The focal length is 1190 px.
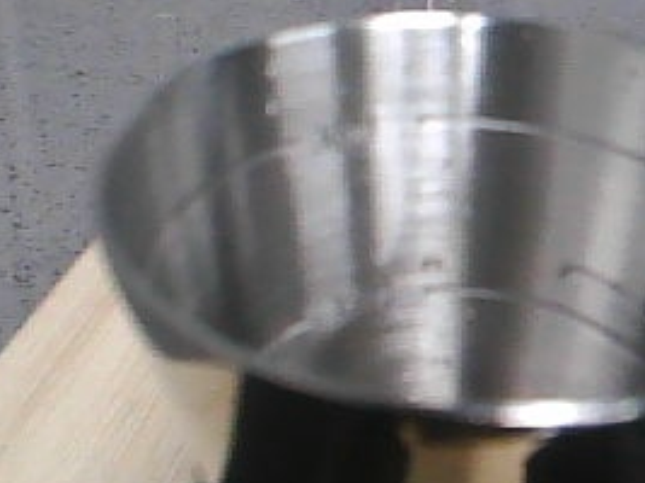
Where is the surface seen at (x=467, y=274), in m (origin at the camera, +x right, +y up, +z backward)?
(0.012, -0.003, -0.098)

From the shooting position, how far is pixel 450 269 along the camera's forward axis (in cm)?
9.8

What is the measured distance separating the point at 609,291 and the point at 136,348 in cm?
21.3

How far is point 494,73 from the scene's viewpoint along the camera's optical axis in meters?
0.091

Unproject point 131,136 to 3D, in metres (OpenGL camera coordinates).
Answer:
(-0.012, 0.007, -0.078)

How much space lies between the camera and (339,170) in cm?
9.3

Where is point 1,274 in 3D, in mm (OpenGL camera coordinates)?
(-89, -8, -348)

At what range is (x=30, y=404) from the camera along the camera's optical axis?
0.277 m

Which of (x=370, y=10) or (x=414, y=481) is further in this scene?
(x=370, y=10)

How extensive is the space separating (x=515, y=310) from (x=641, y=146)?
0.017 m

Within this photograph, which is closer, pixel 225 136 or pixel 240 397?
pixel 240 397

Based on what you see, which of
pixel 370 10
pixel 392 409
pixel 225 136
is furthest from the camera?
pixel 370 10

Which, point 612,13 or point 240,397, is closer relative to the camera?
point 240,397

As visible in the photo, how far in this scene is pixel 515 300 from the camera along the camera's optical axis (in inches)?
3.79

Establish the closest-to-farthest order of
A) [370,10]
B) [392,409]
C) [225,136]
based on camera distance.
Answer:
[392,409]
[225,136]
[370,10]

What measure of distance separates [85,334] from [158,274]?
0.737 feet

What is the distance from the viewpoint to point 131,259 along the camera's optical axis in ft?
0.240

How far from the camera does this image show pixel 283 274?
9.5 centimetres

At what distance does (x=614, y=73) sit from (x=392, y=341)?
0.030 metres

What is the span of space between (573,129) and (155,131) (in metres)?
0.032

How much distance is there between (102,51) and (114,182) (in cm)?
41.2

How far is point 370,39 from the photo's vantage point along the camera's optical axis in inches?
3.48

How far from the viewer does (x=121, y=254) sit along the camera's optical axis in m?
0.071
